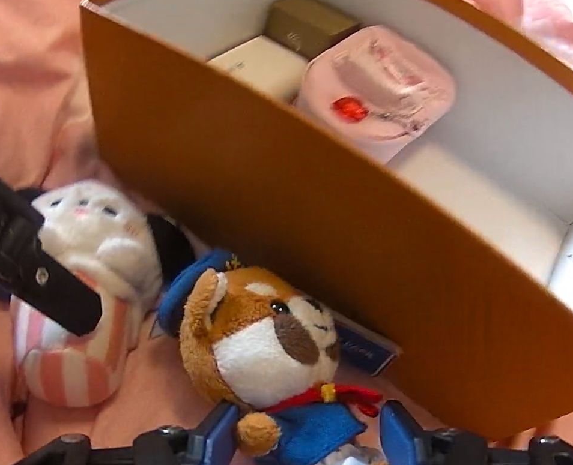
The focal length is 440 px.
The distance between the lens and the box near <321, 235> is 18.6 cm.
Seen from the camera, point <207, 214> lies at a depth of 23.4 cm.
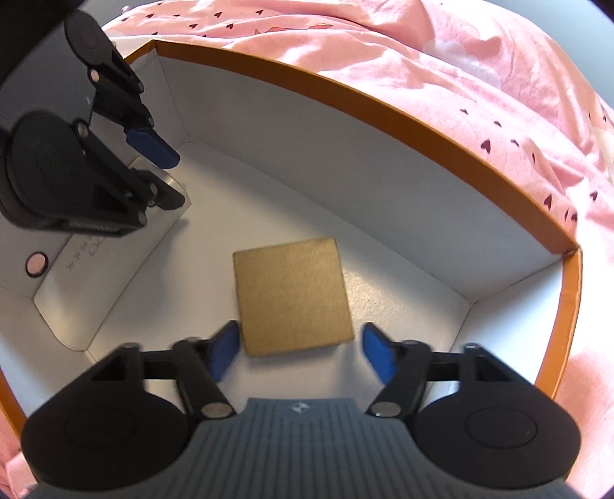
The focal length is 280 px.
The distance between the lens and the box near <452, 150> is 11.1 cm.
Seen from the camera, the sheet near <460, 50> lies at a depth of 30.0 cm.
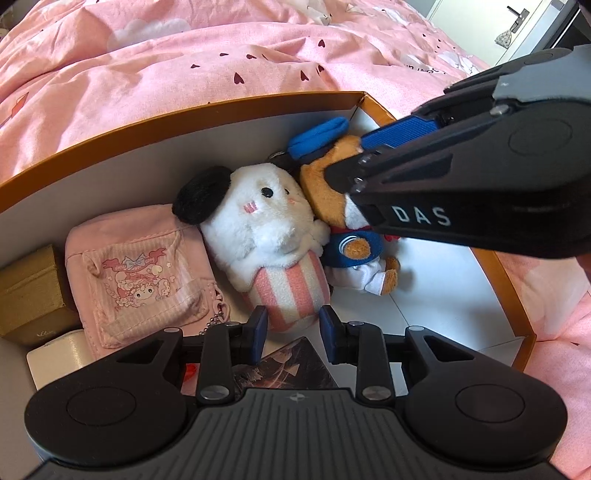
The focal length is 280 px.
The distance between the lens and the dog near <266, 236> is 14.8 cm.
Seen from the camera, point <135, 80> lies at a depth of 23.0 cm.
